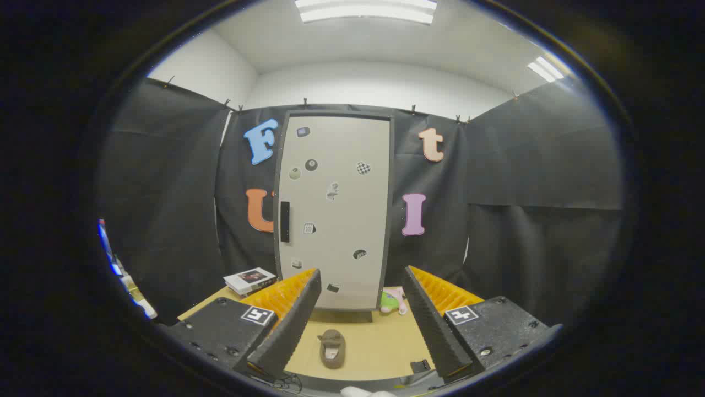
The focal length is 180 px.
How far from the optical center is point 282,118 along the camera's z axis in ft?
3.51

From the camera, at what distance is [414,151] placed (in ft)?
3.76

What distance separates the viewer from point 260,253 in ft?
3.39

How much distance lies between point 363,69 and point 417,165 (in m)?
1.19

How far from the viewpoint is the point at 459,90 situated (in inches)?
46.23

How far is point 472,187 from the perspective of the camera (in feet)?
3.29

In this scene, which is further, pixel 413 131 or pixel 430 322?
pixel 413 131

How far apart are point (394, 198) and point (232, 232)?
3.833ft

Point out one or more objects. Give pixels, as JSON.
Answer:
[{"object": "brown slipper", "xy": [333, 348]}, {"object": "tall light-grey shoe cabinet", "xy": [336, 209]}, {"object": "table", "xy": [380, 348]}, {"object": "black handle", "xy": [285, 221]}]

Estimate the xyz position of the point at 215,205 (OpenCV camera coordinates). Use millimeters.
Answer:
(-1048, 46, 993)

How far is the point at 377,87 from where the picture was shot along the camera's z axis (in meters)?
1.18

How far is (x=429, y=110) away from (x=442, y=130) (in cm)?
23.1

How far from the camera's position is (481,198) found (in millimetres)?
918

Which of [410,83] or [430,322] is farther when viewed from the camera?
[410,83]

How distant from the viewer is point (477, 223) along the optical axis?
93.1 cm

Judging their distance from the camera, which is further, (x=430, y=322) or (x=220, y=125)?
(x=220, y=125)

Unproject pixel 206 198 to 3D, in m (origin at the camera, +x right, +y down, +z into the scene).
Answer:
(-1.051, -0.014, 0.895)

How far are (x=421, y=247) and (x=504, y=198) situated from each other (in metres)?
0.68
